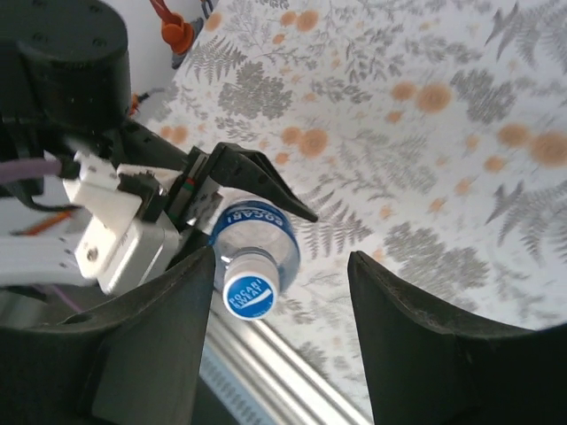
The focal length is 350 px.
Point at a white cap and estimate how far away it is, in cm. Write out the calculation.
Pixel: (251, 289)
Opposite edges: (247, 320), (255, 253)
Span in the image = sqrt((255 - 247)^2 + (320 - 253)^2) = 67 px
Real span: about 3.6 cm
Depth = focal length * real span / span in the image = 350 * 3.6 / 67 = 18.8 cm
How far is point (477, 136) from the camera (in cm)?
42.0
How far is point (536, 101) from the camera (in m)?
0.399
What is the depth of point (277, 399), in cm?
46.7
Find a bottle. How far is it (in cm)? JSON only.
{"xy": [252, 241], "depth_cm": 21.6}
